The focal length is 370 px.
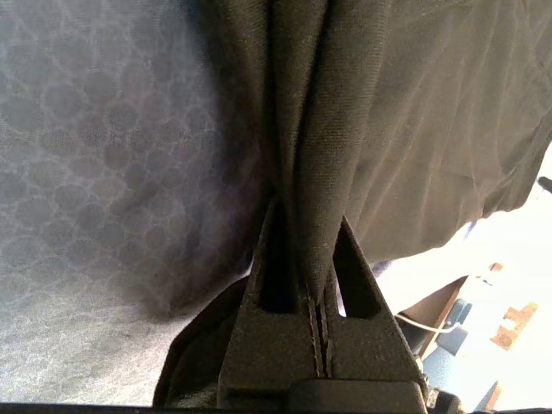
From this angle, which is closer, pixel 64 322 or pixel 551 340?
pixel 64 322

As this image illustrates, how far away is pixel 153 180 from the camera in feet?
0.340

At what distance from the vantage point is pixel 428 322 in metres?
1.442

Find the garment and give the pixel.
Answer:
(418, 114)

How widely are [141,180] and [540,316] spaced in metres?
1.951

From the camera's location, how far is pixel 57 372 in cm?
11.5

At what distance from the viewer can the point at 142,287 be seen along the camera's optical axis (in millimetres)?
120

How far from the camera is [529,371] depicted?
1.623 m

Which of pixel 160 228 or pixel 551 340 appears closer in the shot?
pixel 160 228

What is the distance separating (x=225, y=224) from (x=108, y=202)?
4.3 cm

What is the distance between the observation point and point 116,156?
3.64 inches

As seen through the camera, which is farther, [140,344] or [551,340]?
[551,340]

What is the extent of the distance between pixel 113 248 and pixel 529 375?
2039 millimetres

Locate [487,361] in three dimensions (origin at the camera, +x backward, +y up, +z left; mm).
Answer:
(-1676, -699, -952)

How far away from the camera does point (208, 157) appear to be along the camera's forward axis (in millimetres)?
113

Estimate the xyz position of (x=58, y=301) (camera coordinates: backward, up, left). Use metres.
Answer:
(-0.101, -0.026, 0.060)

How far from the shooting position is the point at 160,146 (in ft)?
0.329

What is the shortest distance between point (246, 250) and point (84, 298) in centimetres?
5.8
